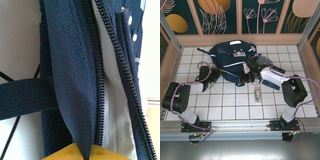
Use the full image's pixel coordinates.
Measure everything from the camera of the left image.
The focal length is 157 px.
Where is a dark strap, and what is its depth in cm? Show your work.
Position in the image: (0, 102)
Endpoints: (0, 84), (7, 118)
Apparent span = √((7 - 0)² + (118 - 84)²) = 35 px
True span ≈ 2.6 cm
Depth = focal length · true span / apparent span = 157 · 2.6 / 35 = 11.7 cm
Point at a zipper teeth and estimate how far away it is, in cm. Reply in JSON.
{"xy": [99, 99], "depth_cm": 9.5}
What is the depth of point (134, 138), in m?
0.102
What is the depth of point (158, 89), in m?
0.742
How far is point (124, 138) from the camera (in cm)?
10.4
